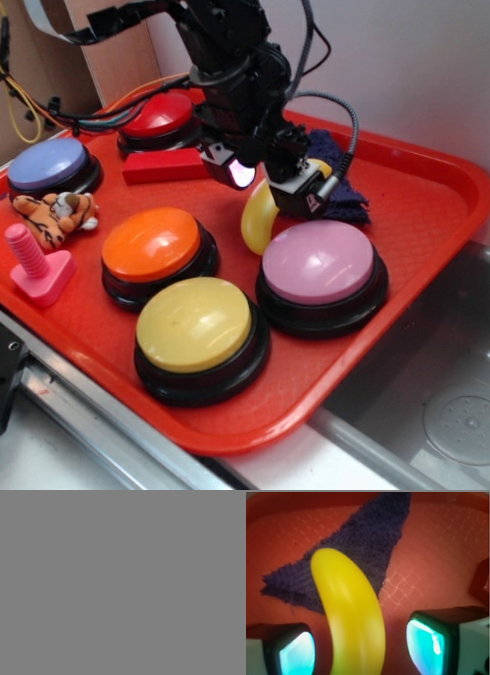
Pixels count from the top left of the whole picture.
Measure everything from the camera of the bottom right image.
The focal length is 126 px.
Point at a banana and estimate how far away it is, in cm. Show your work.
Position in the image: (351, 614)
Endpoints: (326, 616), (379, 606)
Apparent size = sqrt((379 - 326)**2 + (616 - 606)**2) = 54 px
Real size ~ 2.5 cm
Depth = focal length * real size / apparent size = 126 * 2.5 / 54 = 5.8 cm
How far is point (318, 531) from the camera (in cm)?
10.0
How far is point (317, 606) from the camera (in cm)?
7.9
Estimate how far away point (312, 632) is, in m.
0.085
